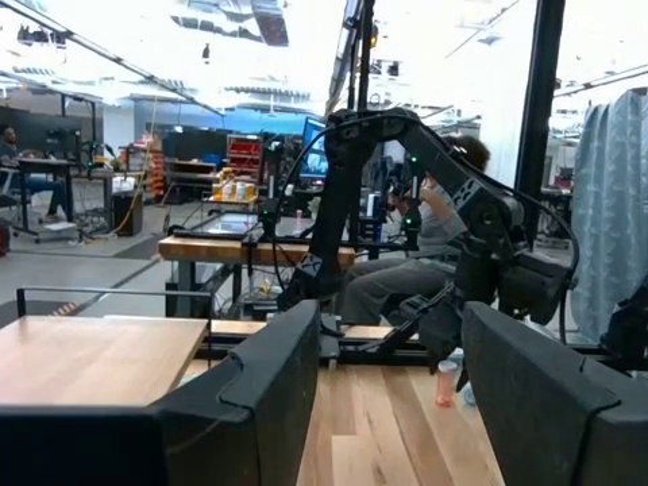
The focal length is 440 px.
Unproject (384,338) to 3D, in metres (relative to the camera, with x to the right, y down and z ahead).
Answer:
(0.108, 0.169, 0.769)

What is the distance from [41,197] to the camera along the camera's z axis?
5114 millimetres

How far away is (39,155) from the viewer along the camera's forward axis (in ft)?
16.64

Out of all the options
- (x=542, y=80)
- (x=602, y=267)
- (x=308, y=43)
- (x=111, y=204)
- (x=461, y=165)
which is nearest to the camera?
(x=461, y=165)

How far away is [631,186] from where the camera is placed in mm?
2357

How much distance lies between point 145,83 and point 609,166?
4714mm

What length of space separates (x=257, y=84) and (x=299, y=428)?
5174 millimetres

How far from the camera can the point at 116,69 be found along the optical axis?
5.00 meters

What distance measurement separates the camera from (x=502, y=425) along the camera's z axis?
81mm

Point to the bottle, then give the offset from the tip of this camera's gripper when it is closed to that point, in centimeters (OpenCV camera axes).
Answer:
(447, 382), offset (16.8, 19.1, 53.6)

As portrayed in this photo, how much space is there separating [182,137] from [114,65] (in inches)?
40.16

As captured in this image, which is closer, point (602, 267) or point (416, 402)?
point (416, 402)

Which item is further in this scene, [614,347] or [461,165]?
[614,347]

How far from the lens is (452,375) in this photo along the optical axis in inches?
25.36

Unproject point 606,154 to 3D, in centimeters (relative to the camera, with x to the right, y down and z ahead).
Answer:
(167.5, -52.4, 244.6)

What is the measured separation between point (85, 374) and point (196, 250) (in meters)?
1.37

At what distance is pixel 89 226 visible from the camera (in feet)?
16.61

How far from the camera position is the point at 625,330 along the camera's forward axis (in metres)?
0.76
